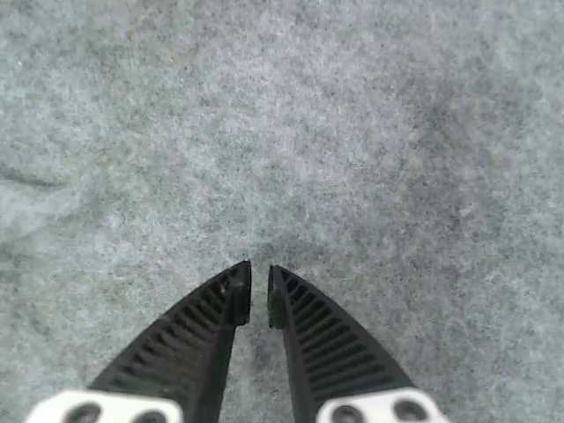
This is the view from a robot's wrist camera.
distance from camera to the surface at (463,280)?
144mm
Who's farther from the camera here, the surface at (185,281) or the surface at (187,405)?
the surface at (185,281)
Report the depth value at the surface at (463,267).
144mm
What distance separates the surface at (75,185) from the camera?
135mm
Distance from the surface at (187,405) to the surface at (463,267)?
109mm
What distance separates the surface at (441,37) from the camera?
152mm
